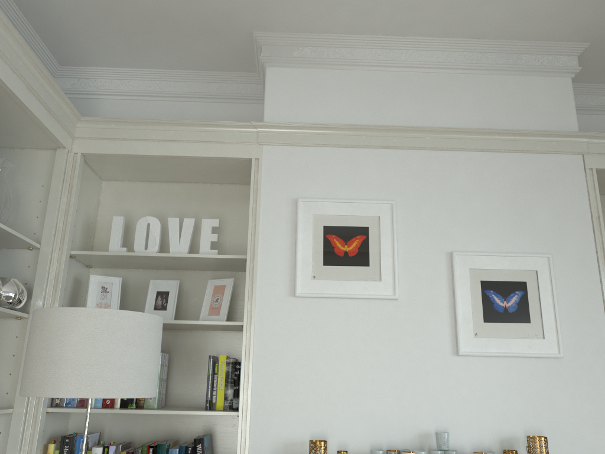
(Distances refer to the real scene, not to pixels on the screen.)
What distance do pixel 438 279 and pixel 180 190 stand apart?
5.02ft

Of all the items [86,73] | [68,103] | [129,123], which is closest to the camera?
[68,103]

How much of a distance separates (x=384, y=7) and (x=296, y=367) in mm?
1814

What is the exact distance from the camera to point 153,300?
8.81ft

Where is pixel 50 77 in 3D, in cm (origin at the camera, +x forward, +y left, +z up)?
(233, 112, 67)

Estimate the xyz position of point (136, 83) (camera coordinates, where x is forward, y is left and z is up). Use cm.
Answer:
(322, 102, 88)

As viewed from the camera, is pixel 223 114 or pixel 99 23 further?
pixel 223 114

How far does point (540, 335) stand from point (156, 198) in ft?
7.05

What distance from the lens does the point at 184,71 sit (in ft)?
10.5

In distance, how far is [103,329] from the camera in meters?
1.63

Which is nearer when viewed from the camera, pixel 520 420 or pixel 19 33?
pixel 520 420

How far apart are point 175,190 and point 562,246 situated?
210 centimetres

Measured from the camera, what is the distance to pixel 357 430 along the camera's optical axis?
7.69 feet

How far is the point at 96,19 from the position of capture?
2.76 meters

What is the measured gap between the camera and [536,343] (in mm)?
2458

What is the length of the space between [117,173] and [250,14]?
3.72ft

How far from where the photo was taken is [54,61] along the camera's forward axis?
10.2 feet

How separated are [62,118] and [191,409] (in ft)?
5.05

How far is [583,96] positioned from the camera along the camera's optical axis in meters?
3.28

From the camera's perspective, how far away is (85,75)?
3208 mm

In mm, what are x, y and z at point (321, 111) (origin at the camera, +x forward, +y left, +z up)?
(2788, -102, 615)

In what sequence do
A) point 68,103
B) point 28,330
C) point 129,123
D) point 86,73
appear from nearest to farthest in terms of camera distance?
point 28,330 < point 68,103 < point 129,123 < point 86,73
